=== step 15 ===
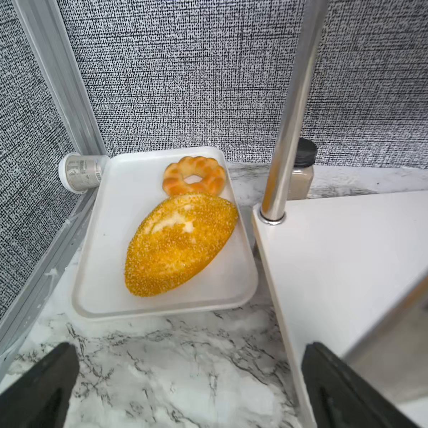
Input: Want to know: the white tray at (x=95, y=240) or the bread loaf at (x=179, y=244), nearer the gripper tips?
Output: The bread loaf sits closer.
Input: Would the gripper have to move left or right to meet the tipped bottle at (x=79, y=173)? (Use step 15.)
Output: My answer: left.
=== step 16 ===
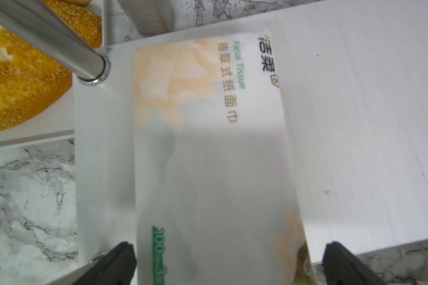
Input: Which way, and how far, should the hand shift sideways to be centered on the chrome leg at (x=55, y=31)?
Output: Roughly 10.4 cm left for the chrome leg at (x=55, y=31).
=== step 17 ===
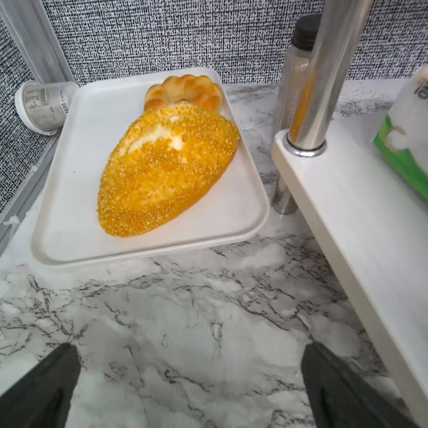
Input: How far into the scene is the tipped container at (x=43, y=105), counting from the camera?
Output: 34.2 cm from the camera.
